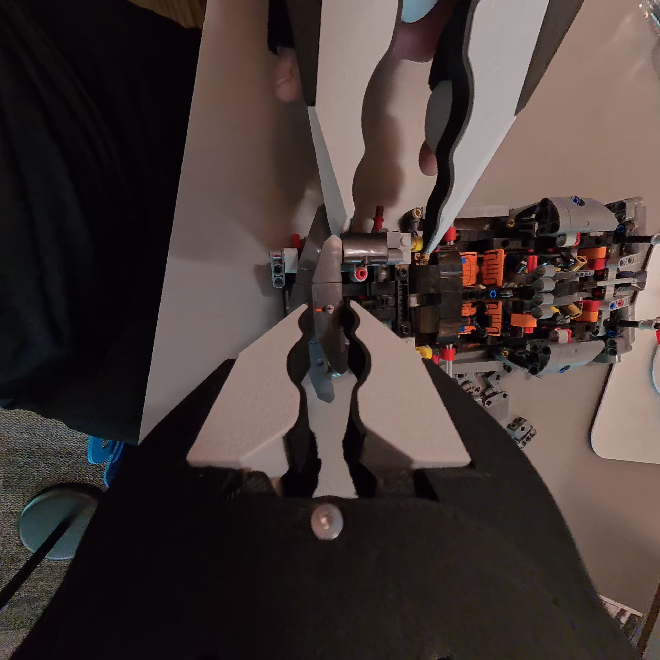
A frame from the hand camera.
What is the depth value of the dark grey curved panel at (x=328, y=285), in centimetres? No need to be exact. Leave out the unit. 13
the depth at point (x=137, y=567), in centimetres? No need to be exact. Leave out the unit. 4
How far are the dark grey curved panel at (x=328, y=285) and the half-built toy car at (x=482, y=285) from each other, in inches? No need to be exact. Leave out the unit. 4
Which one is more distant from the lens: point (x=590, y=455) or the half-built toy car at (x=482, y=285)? point (x=590, y=455)
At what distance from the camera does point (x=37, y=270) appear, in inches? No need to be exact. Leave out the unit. 7
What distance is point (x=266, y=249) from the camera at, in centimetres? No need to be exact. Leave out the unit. 18
